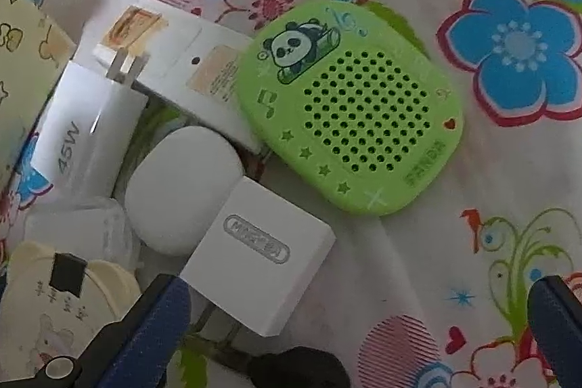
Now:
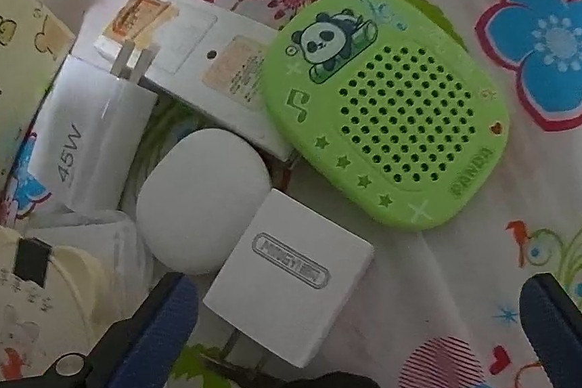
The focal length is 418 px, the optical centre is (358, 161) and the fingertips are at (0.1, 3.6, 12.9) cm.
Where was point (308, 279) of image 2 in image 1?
[271, 255]
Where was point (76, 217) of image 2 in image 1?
[71, 206]
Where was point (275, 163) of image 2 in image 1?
[248, 156]
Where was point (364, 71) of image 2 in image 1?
[327, 73]
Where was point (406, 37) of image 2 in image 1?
[366, 42]
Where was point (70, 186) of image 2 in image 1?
[68, 177]
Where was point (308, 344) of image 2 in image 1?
[271, 314]
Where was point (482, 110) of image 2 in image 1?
[437, 107]
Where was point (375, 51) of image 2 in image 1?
[338, 55]
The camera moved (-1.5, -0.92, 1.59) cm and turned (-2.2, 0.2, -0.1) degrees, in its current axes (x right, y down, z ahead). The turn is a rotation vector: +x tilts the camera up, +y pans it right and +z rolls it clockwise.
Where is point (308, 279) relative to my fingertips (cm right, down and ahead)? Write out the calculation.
Match in image 1: (271, 255)
Lens distortion: small
Without the rotation = (271, 255) rotated by (2.2, -0.2, 0.1) degrees = (270, 238)
Shift in y = 238 − 279 = -41 px
Pixels from centre = 238 − 161 = 77 px
Depth = (focal length × move down − pixels from centre × move ahead) / shift = (418 × (-0.92) − 77 × 1.59) / (-41) = (-384.56 − 122.43) / (-41) = -506.99 / (-41) = 12.4 cm
Right of the camera = (x − centre x) × depth / focal length = (308 − 358) × 12.4 / 418 = -1.5 cm
Down from the camera = (y − centre y) × depth / focal length = (279 − 161) × 12.4 / 418 = 3.5 cm
From the fingertips = (right, down, depth) − fingertips = (-1.5, 3.5, 12.4) − (0.1, 3.6, 12.9) = (-1.6, -0.1, -0.5) cm
Is that point where the fingertips would close? yes
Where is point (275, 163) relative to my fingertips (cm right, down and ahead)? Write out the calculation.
Match in image 1: (248, 156)
Lens distortion: small
Without the rotation = (248, 156) rotated by (2.2, -0.2, 0.1) degrees = (246, 140)
Shift in x = 246 − 275 = -29 px
Pixels from centre = 246 − 358 = -112 px
Depth = (focal length × move right − pixels from centre × move ahead) / shift = (418 × (-1.5) − (-112) × 1.59) / (-29) = (-627 − (-178.08)) / (-29) = -448.92 / (-29) = 15.5 cm
Right of the camera = (x − centre x) × depth / focal length = (275 − 358) × 15.5 / 418 = -3.1 cm
Down from the camera = (y − centre y) × depth / focal length = (163 − 161) × 15.5 / 418 = 0.1 cm
From the fingertips = (right, down, depth) − fingertips = (-3.1, 0.1, 15.5) − (0.1, 3.6, 12.9) = (-3.2, -3.5, 2.6) cm
Is that point where the fingertips would close? no
